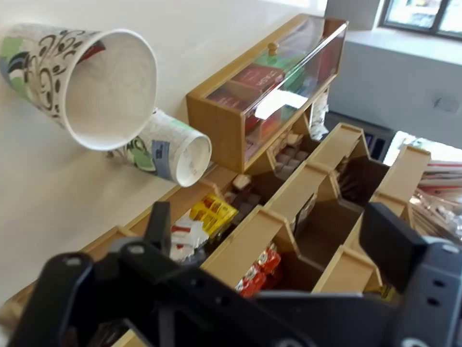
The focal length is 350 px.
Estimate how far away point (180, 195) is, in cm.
56.5
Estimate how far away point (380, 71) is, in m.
2.333
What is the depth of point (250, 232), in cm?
50.4
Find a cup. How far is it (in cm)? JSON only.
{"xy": [94, 105], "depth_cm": 30.5}
